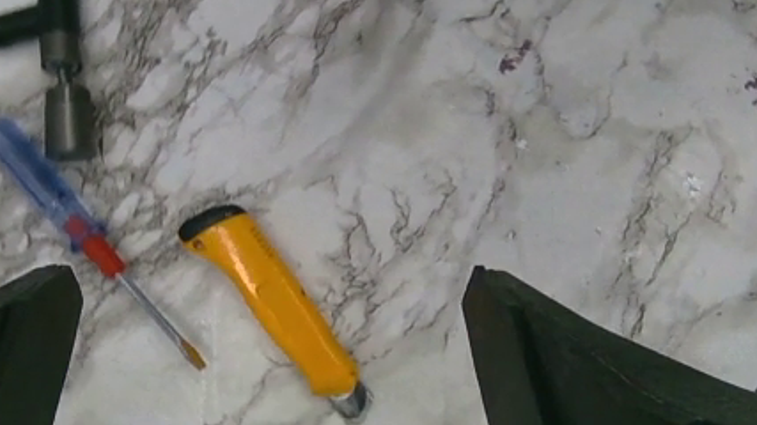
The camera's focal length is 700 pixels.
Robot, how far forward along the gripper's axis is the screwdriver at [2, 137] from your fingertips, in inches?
That'd be 8.1in.
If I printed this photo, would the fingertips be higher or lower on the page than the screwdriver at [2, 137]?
The fingertips are lower in the photo.
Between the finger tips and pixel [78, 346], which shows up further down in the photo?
Pixel [78, 346] is further down in the photo.
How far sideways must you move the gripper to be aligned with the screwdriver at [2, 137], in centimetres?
Maybe 16.8cm left.
